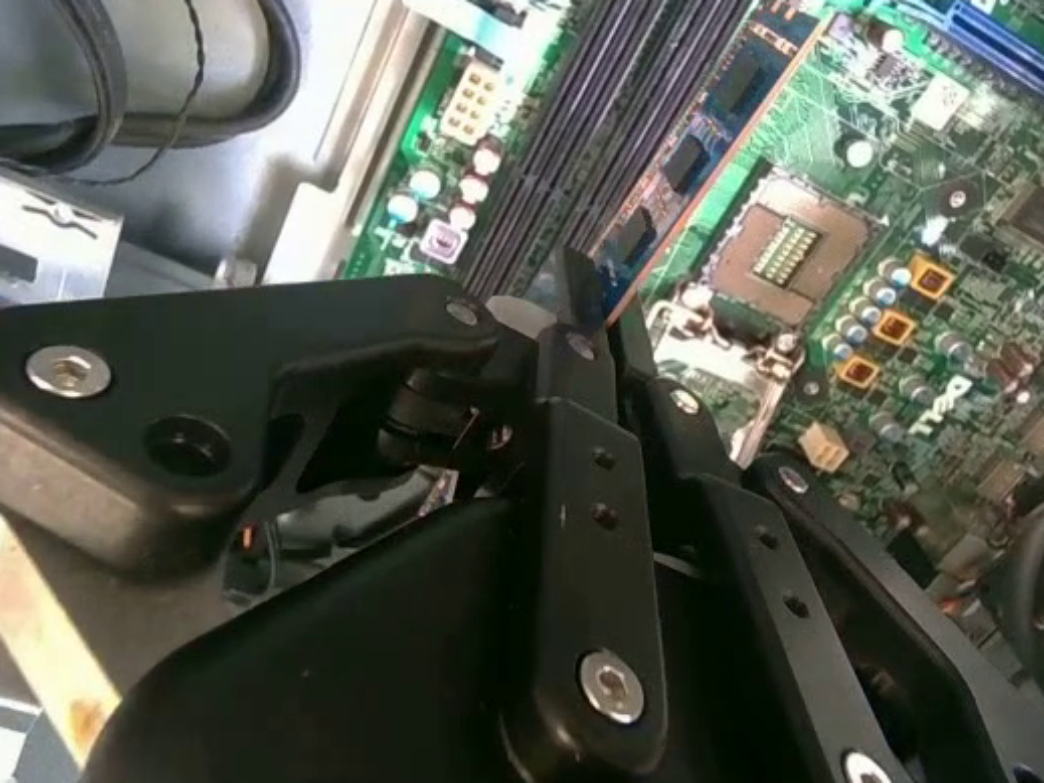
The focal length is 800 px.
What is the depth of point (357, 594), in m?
0.069
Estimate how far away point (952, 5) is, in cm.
20.3
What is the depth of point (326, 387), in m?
0.089
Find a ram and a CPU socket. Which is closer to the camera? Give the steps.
Ram: pixel (715, 129), depth ~ 13.8 cm
CPU socket: pixel (781, 258), depth ~ 24.4 cm
Comparison: 13.8 < 24.4
Closer: ram
